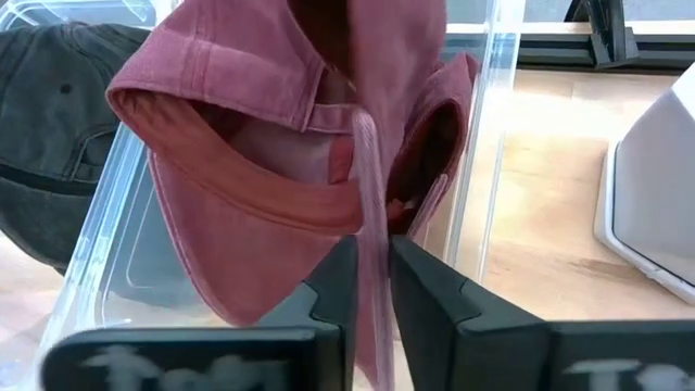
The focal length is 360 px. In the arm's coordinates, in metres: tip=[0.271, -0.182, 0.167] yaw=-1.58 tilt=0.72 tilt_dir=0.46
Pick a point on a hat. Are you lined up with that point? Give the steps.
Hat: pixel (61, 60)
Spot straight below the gripper: (446, 275)
Error right in the picture ≈ -0.269 m
Error up in the picture ≈ 0.163 m
Picture right, in the arm's axes = (cos(yaw), sin(yaw)) = (cos(-1.58), sin(-1.58)) = (-0.009, -1.000)
Picture up, in the arm's axes = (-sin(yaw), cos(yaw)) = (1.000, -0.009)
Move = error right * picture right + error up * picture up = -0.269 * (-0.009, -1.000) + 0.163 * (1.000, -0.009) = (0.165, 0.268) m
Goal = tip + move = (0.271, -0.182) + (0.165, 0.268) = (0.436, 0.086) m
Distance to move = sqrt(0.165^2 + 0.268^2) = 0.315 m
Lined up (within 0.02 m)? 0.315 >= 0.02, so no
